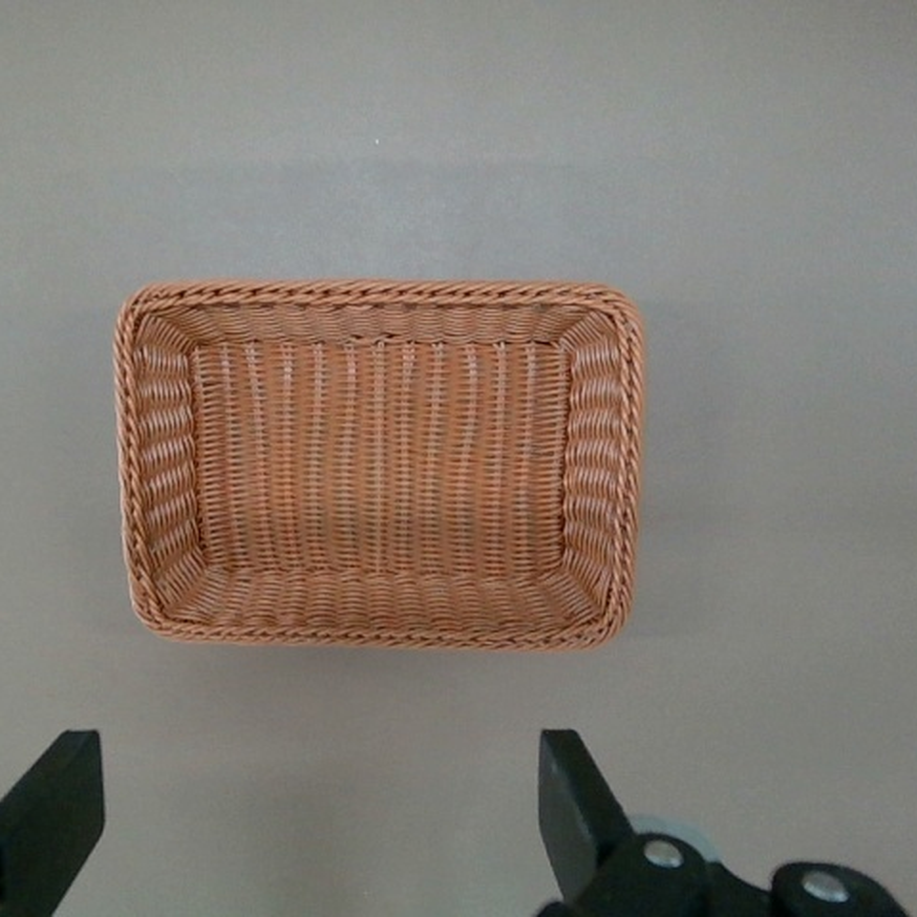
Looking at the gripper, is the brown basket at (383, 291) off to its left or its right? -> The brown basket at (383, 291) is positioned to the gripper's right.
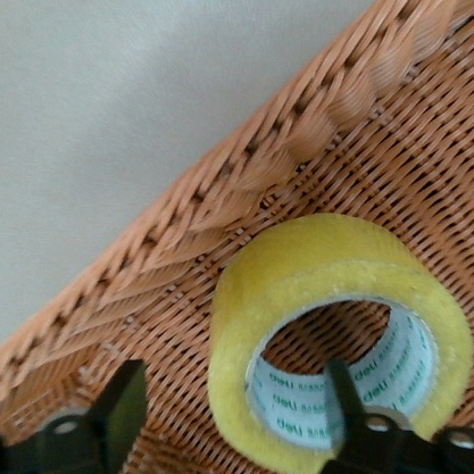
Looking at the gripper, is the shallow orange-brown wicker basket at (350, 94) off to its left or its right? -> The shallow orange-brown wicker basket at (350, 94) is positioned to the gripper's right.
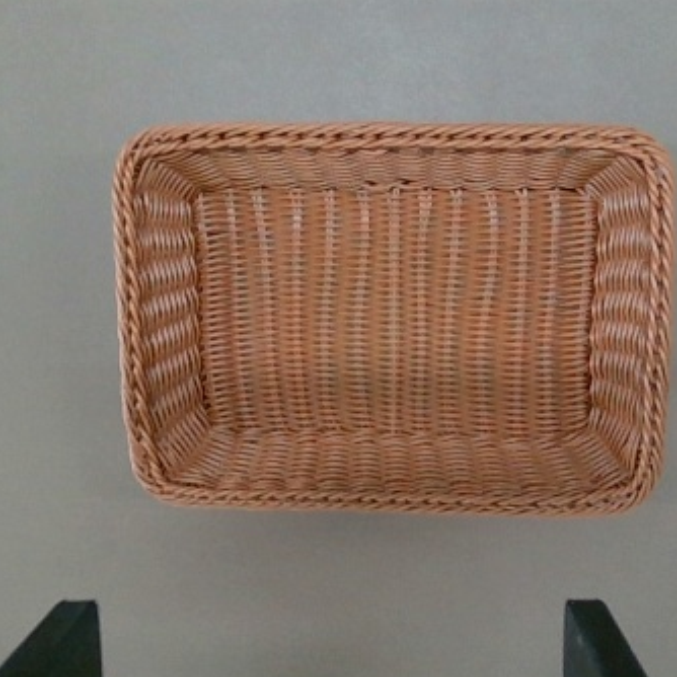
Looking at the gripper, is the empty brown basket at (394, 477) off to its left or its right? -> The empty brown basket at (394, 477) is positioned to the gripper's right.
